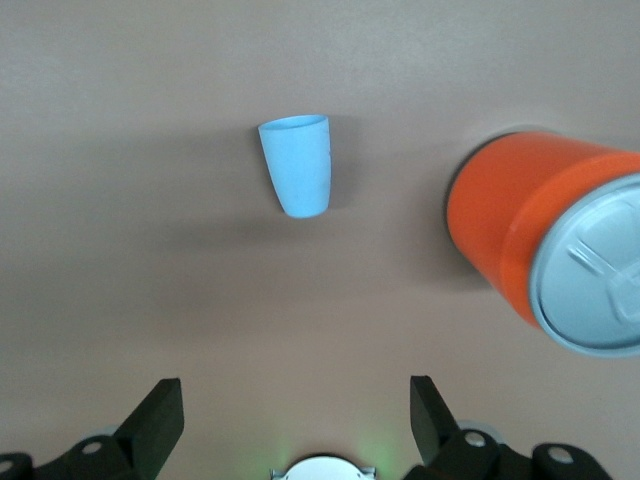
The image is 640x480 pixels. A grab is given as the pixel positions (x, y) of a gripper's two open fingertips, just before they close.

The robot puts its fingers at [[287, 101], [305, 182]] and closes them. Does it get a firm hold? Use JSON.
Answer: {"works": false, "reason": "finger_hits_object"}

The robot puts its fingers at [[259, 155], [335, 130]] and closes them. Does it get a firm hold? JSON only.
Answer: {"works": true}

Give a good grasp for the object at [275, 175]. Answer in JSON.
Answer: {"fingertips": [[268, 183], [336, 173]]}

